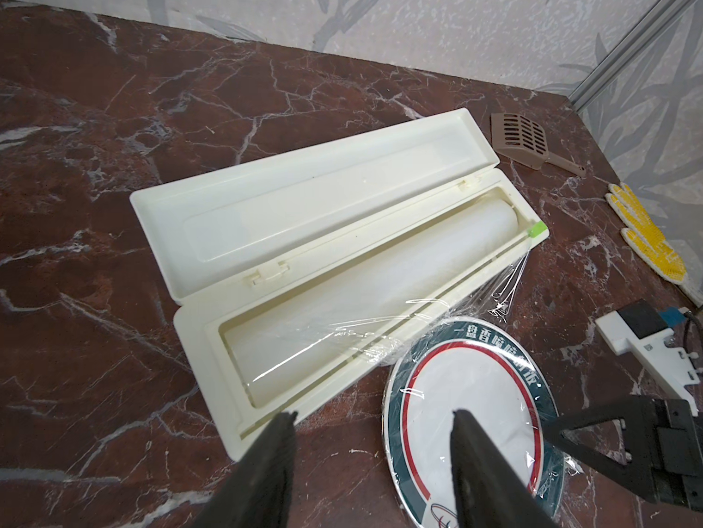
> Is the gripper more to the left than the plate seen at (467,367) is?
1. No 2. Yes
2
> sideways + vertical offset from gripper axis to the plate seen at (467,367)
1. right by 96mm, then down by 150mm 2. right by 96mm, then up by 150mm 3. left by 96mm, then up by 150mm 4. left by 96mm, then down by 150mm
1
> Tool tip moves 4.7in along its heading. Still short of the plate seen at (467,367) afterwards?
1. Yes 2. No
1
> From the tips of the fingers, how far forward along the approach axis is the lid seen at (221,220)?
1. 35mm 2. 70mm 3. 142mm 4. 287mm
3
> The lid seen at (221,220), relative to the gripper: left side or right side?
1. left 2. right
1
